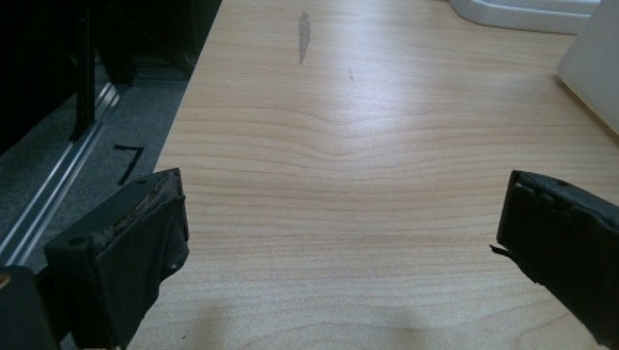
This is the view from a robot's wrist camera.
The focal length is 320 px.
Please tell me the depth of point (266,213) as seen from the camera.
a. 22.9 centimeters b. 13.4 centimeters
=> b
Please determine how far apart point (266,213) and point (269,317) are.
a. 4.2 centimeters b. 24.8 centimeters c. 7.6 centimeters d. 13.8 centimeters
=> a
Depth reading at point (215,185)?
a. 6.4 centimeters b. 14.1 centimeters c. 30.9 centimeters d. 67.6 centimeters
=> b
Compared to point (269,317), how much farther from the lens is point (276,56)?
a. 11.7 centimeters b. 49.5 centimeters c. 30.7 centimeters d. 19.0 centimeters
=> a
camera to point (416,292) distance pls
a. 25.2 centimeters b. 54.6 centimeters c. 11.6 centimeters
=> c
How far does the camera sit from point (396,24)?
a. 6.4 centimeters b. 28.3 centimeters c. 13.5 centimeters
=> b
